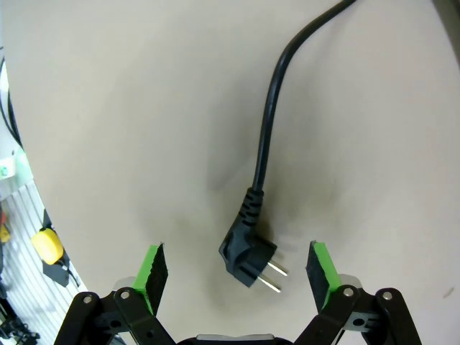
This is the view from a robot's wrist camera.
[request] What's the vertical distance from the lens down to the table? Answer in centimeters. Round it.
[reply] 18 cm
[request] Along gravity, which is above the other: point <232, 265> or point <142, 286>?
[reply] Point <142, 286>
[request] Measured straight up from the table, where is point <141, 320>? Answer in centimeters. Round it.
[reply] 12 cm
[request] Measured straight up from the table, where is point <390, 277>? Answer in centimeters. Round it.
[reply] 0 cm
